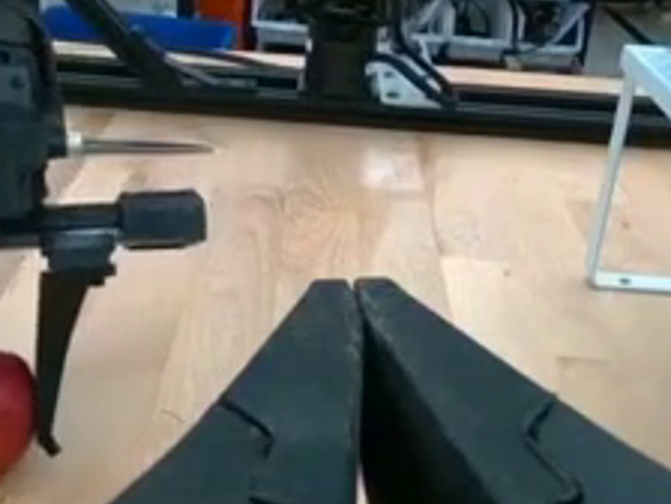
Operator: distance from camera to the spot at 414,409?
a) 42 mm
b) 23 mm
c) 79 mm
Robot: c)
Operator: What's the z-distance of the spot at 223,37 from the camera?
a) 2528 mm
b) 862 mm
c) 503 mm
d) 1476 mm
Robot: a)
Operator: How far is the spot at 16,94 from me, looking through this camera?
a) 202 mm
b) 334 mm
Robot: b)
Operator: Based on this photo, what's the distance between the spot at 181,10 and the spot at 7,16?
a) 3875 mm
b) 5983 mm
c) 1626 mm
d) 2510 mm
Robot: d)
Operator: Tell me how far into the scene the spot at 7,16 sits, measured from the camera.
a) 581 mm
b) 349 mm
c) 1612 mm
d) 968 mm
Robot: b)
Operator: So how far away from us is the spot at 184,379 in this picture?
a) 1273 mm
b) 262 mm
c) 444 mm
d) 751 mm
Robot: c)
